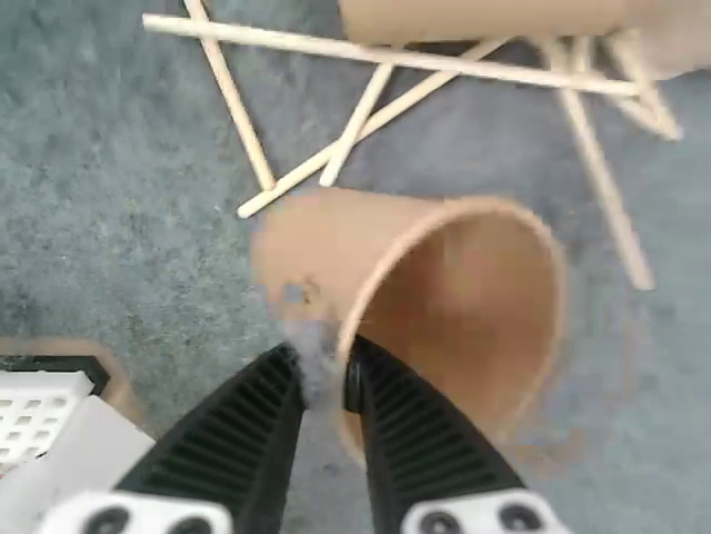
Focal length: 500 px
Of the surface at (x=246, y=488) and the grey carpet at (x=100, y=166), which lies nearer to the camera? surface at (x=246, y=488)
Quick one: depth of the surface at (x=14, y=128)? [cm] 18.8
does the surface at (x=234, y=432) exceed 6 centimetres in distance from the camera Yep.
